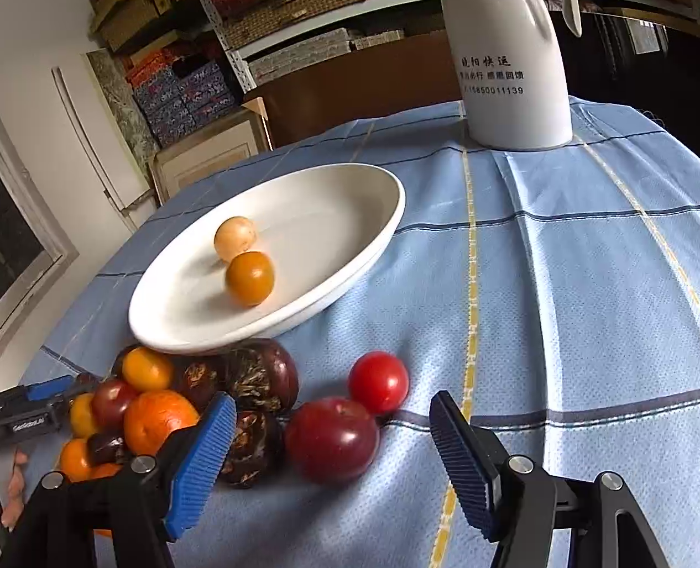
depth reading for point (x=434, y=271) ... 225 millimetres.
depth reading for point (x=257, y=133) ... 1163 millimetres.
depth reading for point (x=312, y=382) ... 184 millimetres.
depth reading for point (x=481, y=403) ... 143 millimetres.
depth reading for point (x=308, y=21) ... 922 millimetres.
